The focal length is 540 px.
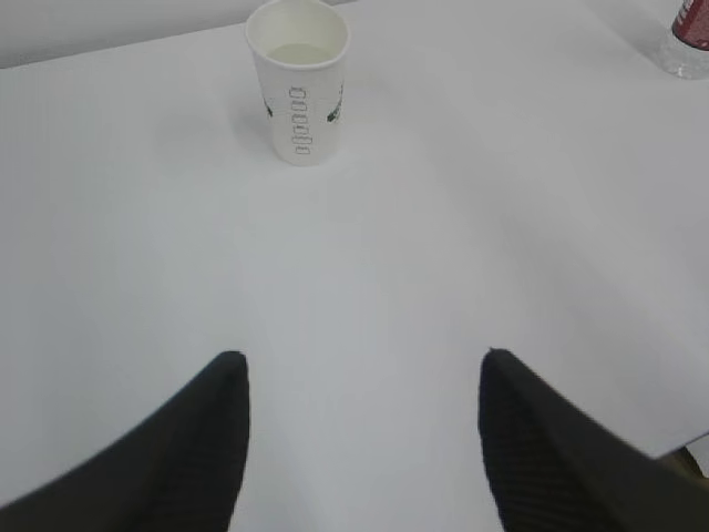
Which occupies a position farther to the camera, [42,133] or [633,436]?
[42,133]

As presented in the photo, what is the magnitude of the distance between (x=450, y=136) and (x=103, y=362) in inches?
13.84

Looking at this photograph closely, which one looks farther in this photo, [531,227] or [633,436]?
[531,227]

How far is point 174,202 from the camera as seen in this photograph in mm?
464

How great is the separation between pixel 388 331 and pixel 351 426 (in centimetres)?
7.2

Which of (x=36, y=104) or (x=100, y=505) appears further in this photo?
(x=36, y=104)

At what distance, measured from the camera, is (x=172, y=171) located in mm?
487

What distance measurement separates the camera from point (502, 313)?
40.3cm

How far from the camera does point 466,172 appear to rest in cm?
49.2

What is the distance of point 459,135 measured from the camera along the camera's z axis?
520 mm

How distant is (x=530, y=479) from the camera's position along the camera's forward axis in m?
0.089

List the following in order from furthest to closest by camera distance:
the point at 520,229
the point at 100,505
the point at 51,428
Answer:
the point at 520,229, the point at 51,428, the point at 100,505

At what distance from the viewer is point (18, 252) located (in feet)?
1.405

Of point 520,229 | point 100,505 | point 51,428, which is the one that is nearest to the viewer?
point 100,505

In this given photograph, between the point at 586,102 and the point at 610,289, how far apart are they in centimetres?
22.7

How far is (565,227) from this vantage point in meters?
0.454

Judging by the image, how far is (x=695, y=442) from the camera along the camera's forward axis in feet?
1.150

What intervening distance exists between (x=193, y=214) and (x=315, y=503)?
9.80 inches

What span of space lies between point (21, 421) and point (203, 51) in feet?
1.330

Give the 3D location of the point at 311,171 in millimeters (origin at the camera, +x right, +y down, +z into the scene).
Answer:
(-39, -69, 491)

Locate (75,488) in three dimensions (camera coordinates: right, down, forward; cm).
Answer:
(-3.6, 3.1, 7.0)

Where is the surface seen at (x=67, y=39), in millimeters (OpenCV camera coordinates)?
(-311, -226, 595)

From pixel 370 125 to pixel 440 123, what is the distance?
0.068 metres
